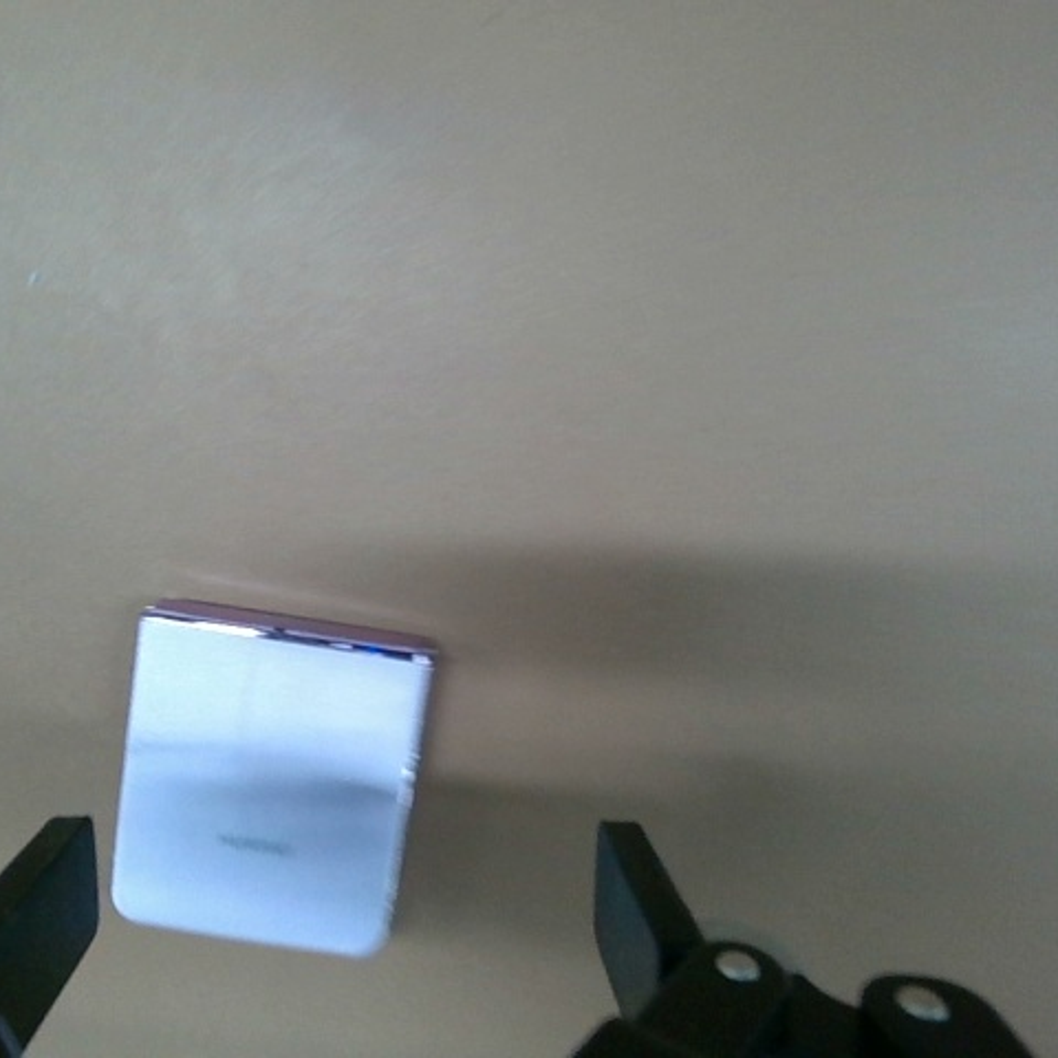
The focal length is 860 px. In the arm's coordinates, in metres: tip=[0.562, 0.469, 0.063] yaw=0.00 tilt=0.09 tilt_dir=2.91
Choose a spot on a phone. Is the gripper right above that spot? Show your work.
Phone: at (274, 794)
Spot straight below the gripper: (383, 749)
Offset right in the picture: about -0.028 m
Offset up in the picture: about -0.012 m
Picture right, in the arm's axes = (cos(yaw), sin(yaw)) = (cos(0.00), sin(0.00)) = (1.000, 0.000)
Picture up, in the arm's axes = (-sin(yaw), cos(yaw)) = (0.000, 1.000)
Move = offset right * picture right + offset up * picture up = -0.028 * (1.000, 0.000) + (-0.012) * (0.000, 1.000) = (-0.028, -0.012) m
New position = tip + move = (0.562, 0.469) + (-0.028, -0.012) = (0.534, 0.457) m
Distance to move = sqrt((-0.028)^2 + (-0.012)^2) = 0.030 m
Lined up (within 0.02 m)? 0.030 >= 0.02, so no
